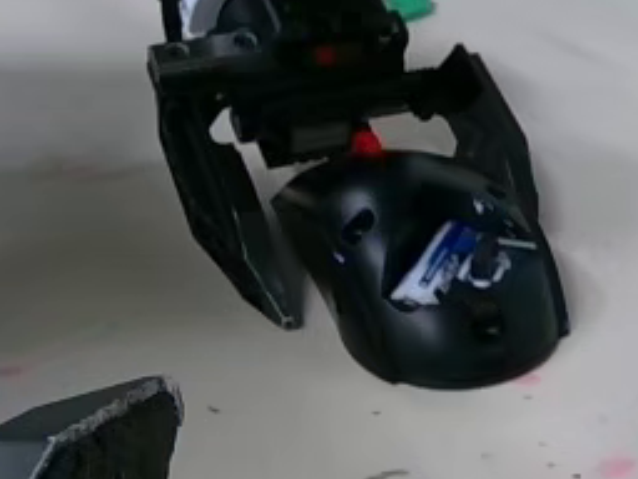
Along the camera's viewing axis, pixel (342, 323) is 25.1 cm out.
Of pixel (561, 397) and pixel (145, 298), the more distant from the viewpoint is pixel (145, 298).
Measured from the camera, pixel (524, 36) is 44.8 cm away.
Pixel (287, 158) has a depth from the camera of 31.4 cm.
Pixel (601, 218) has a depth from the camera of 29.6 cm.
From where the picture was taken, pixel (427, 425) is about 22.1 cm away.
